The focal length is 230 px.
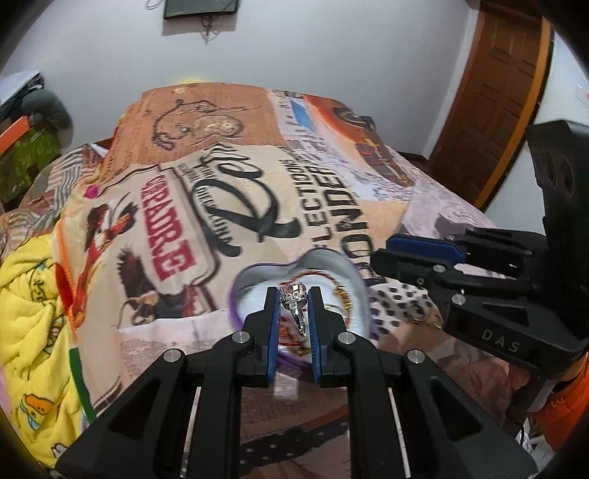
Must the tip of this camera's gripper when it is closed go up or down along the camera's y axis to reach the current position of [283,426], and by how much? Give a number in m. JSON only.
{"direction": "down", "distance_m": 0.087}

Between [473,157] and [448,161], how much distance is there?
0.970 feet

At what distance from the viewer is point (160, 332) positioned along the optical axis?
0.472 ft

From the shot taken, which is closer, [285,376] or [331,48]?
[285,376]

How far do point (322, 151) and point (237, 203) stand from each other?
1.042ft

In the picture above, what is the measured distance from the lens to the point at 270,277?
0.545 feet

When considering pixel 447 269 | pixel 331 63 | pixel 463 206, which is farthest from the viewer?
pixel 331 63

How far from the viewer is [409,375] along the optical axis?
0.057 meters

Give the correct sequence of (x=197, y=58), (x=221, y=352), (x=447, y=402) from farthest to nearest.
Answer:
(x=197, y=58) → (x=221, y=352) → (x=447, y=402)

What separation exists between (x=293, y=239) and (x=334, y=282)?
0.068 meters

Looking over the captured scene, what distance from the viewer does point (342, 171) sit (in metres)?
0.335

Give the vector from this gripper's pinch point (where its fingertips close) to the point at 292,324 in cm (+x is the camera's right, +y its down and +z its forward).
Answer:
(-0.2, 1.9, 0.4)

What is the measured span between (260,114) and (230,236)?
471 millimetres

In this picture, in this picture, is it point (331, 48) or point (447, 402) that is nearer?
point (447, 402)

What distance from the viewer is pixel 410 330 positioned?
0.609 feet

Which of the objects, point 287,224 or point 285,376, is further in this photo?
point 287,224

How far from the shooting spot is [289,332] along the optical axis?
0.133 m

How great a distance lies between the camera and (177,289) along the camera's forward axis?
0.167 metres

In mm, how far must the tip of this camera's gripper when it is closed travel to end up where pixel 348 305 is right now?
53

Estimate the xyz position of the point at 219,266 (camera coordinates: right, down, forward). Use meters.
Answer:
(-0.066, 0.026, 0.188)

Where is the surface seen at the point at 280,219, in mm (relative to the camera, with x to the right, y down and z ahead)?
(-16, -19, 231)

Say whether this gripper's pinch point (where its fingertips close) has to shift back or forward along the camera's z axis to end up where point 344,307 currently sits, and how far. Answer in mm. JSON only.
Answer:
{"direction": "forward", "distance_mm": 30}

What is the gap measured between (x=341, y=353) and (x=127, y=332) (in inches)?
7.04

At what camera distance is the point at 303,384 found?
5.14 inches

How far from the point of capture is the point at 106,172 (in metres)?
0.318

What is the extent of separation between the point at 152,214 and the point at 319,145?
16.42 inches

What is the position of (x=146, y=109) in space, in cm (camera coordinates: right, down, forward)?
(-37.3, -31.7, 40.5)
